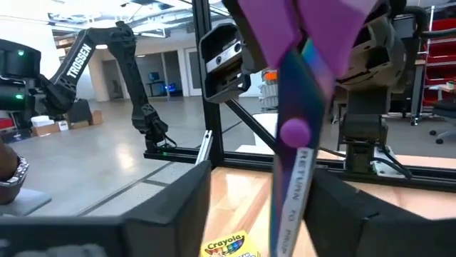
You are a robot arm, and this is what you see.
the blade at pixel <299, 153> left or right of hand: right
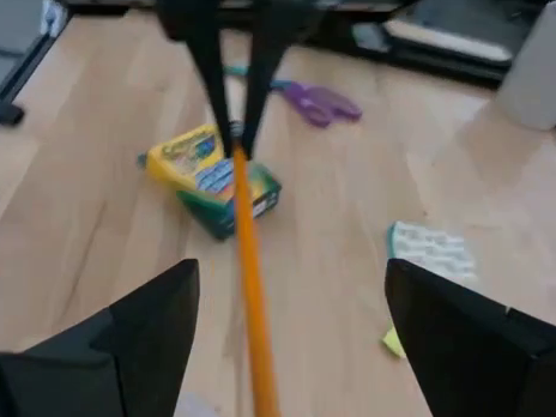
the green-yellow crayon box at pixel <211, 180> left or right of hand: left
